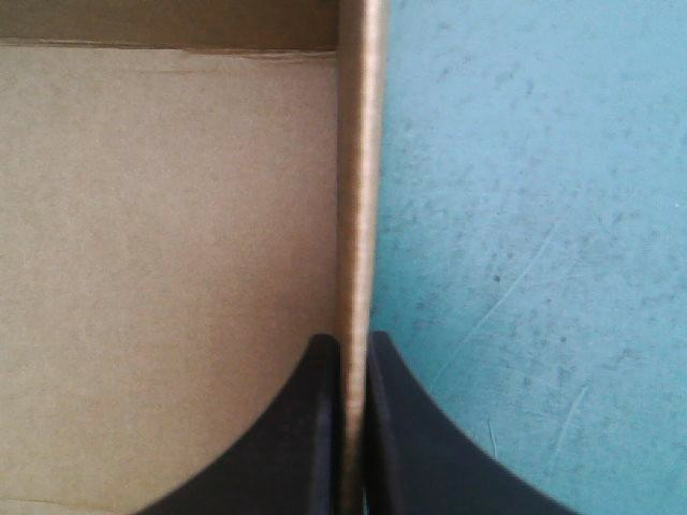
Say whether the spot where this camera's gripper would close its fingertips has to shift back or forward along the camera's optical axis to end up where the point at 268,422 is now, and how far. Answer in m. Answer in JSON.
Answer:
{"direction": "back", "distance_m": 0.040}

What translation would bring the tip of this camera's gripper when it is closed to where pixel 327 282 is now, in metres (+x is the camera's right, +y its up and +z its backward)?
(-0.007, 0.014, -0.069)

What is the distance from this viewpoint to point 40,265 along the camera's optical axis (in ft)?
0.66

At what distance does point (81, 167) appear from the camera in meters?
0.20

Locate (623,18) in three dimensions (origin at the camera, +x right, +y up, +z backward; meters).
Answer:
(0.102, 0.078, -0.195)

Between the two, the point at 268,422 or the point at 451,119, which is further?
the point at 451,119

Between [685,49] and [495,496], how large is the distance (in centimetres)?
19.4

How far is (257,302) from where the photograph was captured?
19.4 cm

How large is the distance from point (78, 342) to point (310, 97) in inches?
4.93

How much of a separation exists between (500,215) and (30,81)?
0.18m

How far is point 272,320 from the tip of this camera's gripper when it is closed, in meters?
0.08

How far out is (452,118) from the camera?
0.650 feet

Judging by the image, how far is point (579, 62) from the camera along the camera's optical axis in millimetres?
195

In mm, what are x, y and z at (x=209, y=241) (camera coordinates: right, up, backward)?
(-49, -3, -195)

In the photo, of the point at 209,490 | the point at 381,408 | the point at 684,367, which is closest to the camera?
the point at 209,490

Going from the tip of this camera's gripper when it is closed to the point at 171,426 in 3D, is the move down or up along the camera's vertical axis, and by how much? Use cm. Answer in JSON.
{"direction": "down", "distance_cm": 3.9}

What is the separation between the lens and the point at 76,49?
19.5 centimetres

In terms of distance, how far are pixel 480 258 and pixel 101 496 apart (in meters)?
0.17

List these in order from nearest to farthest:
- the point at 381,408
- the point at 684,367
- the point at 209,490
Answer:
the point at 209,490, the point at 381,408, the point at 684,367

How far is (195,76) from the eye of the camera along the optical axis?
19.2 centimetres

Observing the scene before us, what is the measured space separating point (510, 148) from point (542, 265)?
4.4cm

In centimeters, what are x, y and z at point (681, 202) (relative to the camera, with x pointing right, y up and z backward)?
(12.1, 1.1, -19.1)

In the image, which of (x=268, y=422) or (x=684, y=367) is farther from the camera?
(x=684, y=367)

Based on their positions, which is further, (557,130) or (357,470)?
(557,130)

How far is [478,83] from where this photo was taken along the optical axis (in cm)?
19.8

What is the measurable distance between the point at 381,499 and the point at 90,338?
0.525 ft

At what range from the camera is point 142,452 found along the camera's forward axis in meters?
0.20
